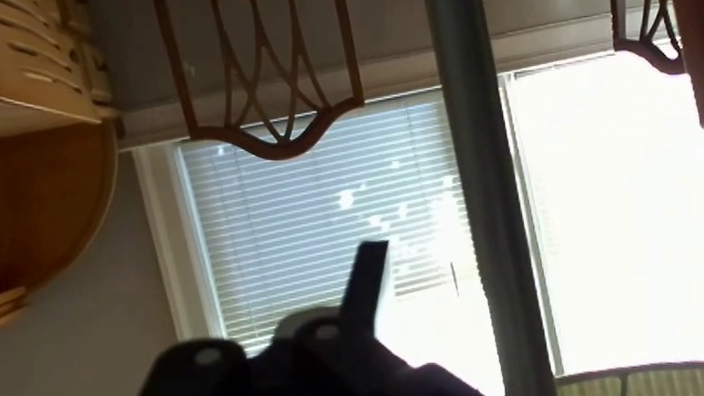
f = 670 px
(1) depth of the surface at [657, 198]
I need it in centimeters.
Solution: Approx. 168.0 cm
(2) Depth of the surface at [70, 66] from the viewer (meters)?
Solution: Approx. 1.155 m
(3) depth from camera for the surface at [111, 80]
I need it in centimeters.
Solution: Approx. 160.8 cm
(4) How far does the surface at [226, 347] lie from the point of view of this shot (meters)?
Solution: Approx. 0.114 m
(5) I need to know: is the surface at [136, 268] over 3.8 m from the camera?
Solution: Nope
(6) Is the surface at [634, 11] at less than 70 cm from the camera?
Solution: Nope
